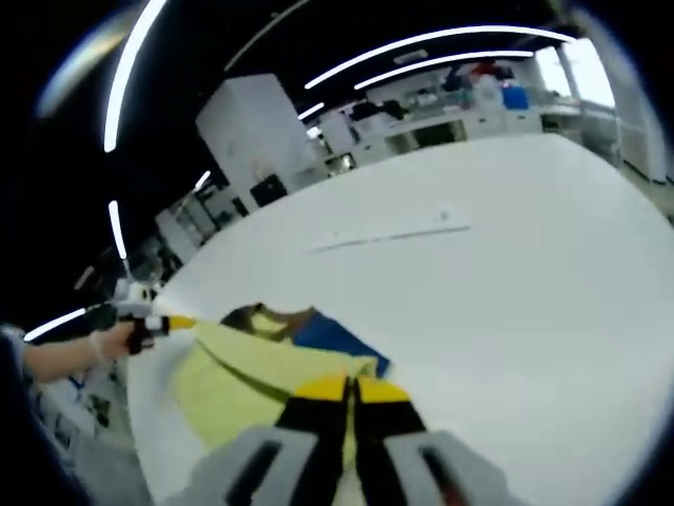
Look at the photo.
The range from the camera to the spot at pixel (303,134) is 2769 millimetres.
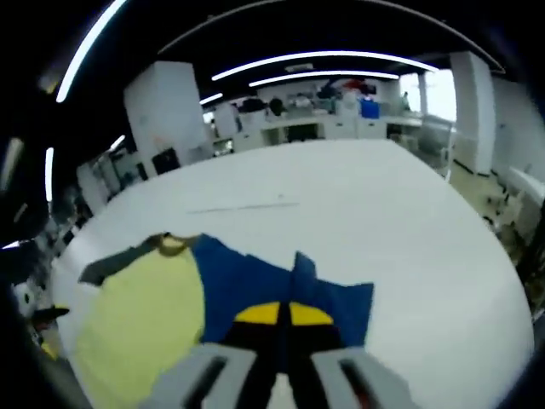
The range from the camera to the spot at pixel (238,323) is 81 millimetres.
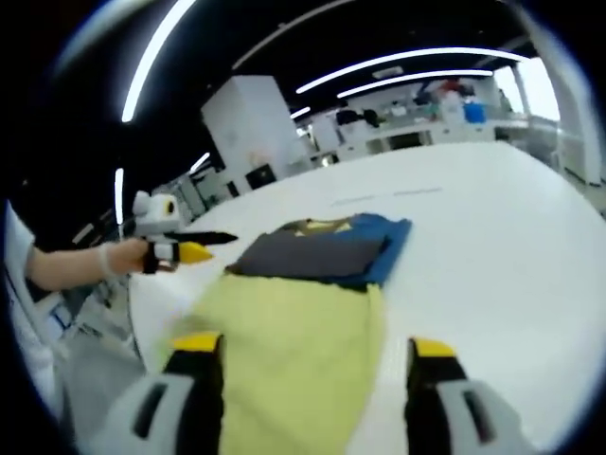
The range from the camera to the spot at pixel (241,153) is 2747 millimetres.
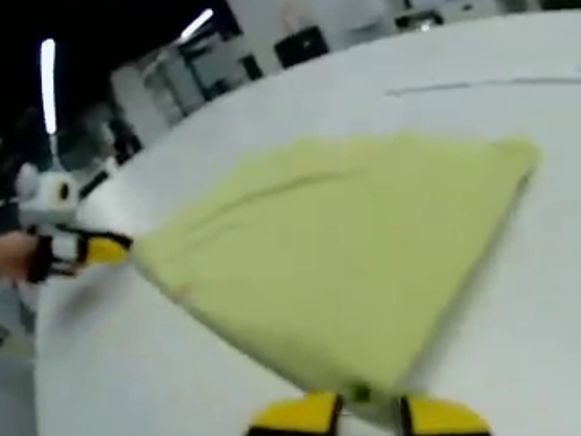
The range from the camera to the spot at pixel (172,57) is 5386 millimetres.
